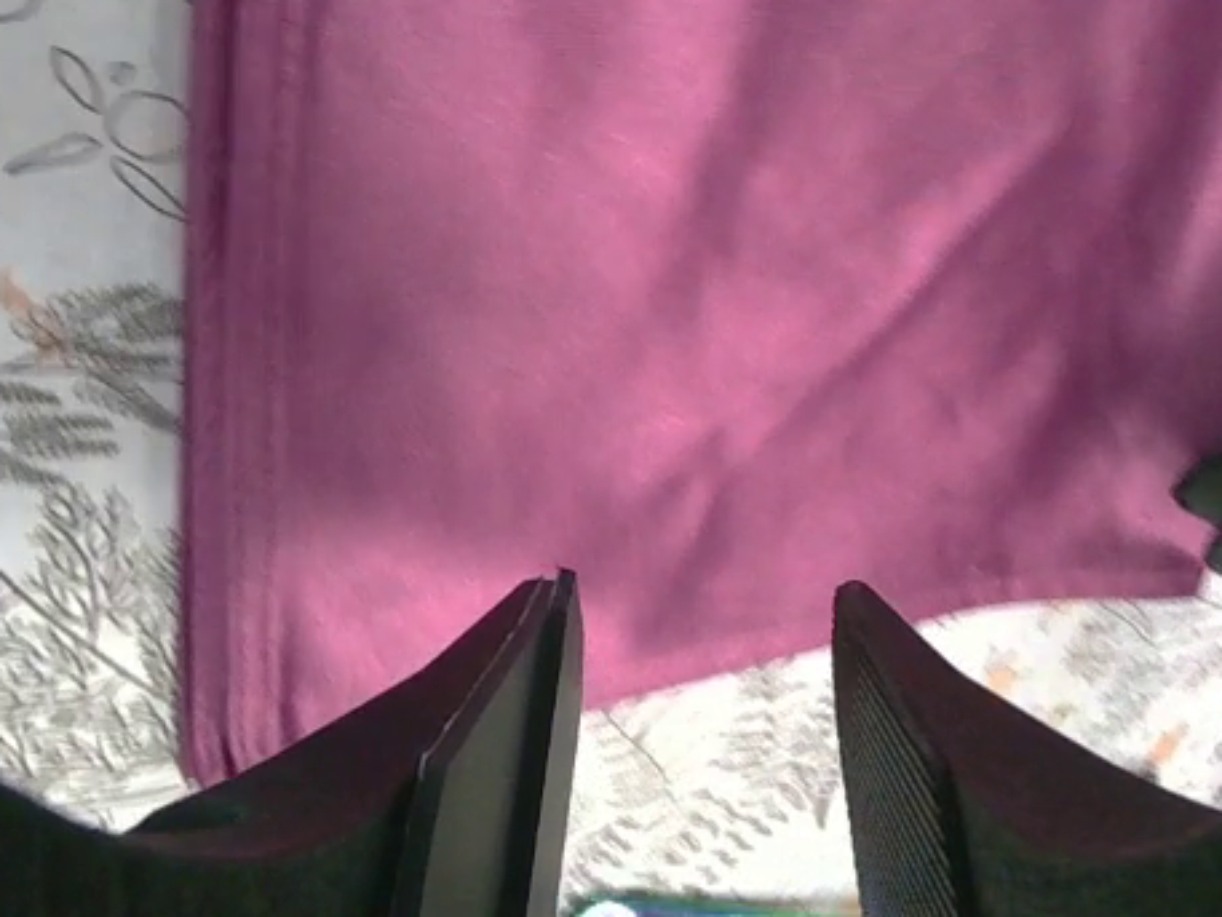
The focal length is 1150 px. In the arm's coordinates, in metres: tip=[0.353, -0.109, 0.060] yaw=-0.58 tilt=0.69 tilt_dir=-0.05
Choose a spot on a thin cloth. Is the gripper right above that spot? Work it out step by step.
Thin cloth: at (790, 135)
Spot straight below the gripper: (540, 452)
Offset right in the picture ≈ 0.046 m
Offset up in the picture ≈ 0.042 m
Picture right, in the arm's axes = (cos(yaw), sin(yaw)) = (cos(-0.58), sin(-0.58)) = (0.836, -0.548)
Picture up, in the arm's axes = (-sin(yaw), cos(yaw)) = (0.548, 0.836)
Move = offset right · picture right + offset up · picture up = 0.046 · (0.836, -0.548) + 0.042 · (0.548, 0.836) = (0.061, 0.010) m
Target = tip + move = (0.353, -0.109) + (0.061, 0.010) = (0.414, -0.099) m
Distance to move = √(0.061² + 0.010²) = 0.062 m
Lined up (within 0.02 m)? 0.062 ≥ 0.02, so no
